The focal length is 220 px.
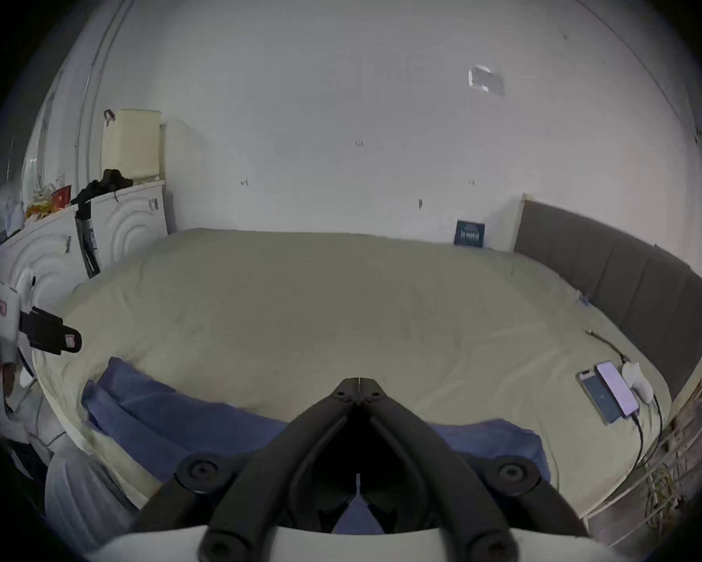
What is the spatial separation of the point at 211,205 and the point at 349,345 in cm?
133.1

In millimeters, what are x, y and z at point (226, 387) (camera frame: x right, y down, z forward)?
(-189, 159, 283)

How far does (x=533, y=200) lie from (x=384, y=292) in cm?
107.6

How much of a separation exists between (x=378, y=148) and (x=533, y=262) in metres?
0.938

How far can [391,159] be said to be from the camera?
101.5cm

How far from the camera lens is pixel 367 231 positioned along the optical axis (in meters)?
1.190

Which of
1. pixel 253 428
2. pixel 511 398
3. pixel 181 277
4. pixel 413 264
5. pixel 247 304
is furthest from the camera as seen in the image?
pixel 413 264

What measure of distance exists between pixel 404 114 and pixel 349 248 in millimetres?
750

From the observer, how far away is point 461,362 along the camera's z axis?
352 millimetres

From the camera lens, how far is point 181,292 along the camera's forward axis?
508 mm

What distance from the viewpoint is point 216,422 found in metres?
0.216

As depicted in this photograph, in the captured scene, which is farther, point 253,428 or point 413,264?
point 413,264

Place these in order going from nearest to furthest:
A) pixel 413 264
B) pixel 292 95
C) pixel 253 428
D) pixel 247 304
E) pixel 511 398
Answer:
1. pixel 253 428
2. pixel 511 398
3. pixel 247 304
4. pixel 413 264
5. pixel 292 95

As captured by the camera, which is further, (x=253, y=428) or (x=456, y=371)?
(x=456, y=371)

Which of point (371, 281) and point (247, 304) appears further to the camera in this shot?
point (371, 281)

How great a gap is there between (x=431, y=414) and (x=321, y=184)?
3.668 feet

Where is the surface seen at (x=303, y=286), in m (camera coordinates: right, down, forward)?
(-0.122, 0.015, 0.577)

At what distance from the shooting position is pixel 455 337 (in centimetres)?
41.4

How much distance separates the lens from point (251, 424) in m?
0.229

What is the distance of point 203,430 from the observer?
0.653 ft

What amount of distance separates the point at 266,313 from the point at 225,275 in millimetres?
261

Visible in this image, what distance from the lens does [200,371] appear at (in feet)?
0.977

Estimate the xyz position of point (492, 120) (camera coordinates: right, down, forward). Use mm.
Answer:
(746, -867, 835)
